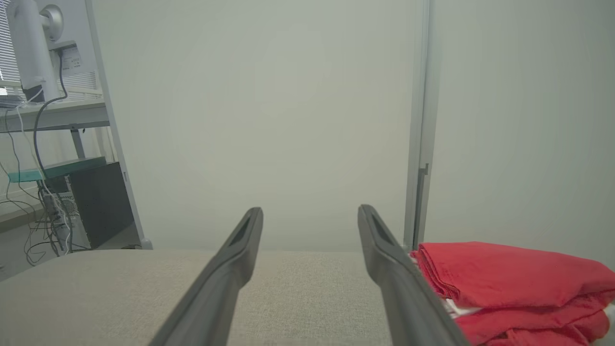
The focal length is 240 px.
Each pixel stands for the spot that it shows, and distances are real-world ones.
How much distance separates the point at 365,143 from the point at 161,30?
691 mm

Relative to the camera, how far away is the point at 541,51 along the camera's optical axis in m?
0.612

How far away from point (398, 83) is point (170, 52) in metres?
0.685

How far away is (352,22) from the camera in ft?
2.124

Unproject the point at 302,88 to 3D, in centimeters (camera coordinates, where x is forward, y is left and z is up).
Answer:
(72.5, 1.6, 31.9)

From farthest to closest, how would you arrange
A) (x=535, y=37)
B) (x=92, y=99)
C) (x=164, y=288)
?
(x=92, y=99)
(x=535, y=37)
(x=164, y=288)

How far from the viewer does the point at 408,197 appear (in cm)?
76.4

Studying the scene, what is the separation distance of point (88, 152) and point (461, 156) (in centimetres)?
209.9

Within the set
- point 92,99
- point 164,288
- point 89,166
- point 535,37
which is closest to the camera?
point 164,288

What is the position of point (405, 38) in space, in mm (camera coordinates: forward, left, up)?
(649, -274, 430)

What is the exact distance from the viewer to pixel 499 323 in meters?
0.260

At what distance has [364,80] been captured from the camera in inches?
27.50

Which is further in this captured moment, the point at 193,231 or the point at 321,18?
the point at 193,231

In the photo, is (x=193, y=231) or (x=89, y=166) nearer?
(x=193, y=231)

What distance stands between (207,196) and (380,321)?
28.80 inches

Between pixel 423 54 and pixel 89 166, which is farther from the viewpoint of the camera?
pixel 89 166

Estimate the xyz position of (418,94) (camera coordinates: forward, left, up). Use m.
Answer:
(0.692, -0.328, 0.288)

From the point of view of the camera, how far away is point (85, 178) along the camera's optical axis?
1.236 m

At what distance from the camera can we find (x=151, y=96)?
30.19 inches

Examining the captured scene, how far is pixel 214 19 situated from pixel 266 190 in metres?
0.520

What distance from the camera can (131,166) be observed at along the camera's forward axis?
85.7cm

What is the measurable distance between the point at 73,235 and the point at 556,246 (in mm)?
2134

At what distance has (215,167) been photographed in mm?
829
